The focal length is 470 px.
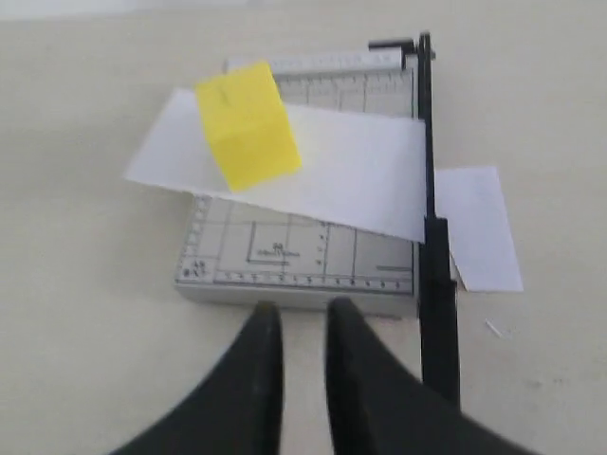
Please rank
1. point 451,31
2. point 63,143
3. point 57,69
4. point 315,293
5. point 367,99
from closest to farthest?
point 315,293 < point 367,99 < point 451,31 < point 63,143 < point 57,69

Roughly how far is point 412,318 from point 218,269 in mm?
144

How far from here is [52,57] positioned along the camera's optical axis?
597mm

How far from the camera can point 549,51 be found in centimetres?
43.0

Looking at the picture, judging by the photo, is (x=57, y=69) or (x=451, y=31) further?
(x=57, y=69)

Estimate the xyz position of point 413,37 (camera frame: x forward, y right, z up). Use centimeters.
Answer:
(47.8, 11.4, 17.3)

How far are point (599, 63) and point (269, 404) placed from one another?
0.45m

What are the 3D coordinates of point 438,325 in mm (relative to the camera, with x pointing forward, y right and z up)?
(261, 76, -65)

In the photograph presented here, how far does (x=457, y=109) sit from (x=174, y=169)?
0.838ft

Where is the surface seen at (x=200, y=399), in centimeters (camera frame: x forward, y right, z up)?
(7.5, -1.6, -3.1)

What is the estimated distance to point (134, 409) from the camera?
342 millimetres

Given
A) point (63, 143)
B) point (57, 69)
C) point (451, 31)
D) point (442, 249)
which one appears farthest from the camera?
point (57, 69)

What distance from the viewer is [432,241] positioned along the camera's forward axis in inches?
11.47

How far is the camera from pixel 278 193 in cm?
36.7

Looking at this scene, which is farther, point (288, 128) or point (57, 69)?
point (57, 69)

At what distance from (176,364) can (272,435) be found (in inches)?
11.23

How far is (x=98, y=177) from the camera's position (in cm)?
47.1

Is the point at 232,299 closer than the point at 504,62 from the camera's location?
Yes

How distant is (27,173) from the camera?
0.50 metres

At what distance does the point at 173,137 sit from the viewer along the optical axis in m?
0.42

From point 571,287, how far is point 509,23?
0.27m

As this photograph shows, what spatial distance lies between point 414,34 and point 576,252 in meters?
0.27

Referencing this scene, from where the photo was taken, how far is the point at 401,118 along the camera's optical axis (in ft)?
1.25
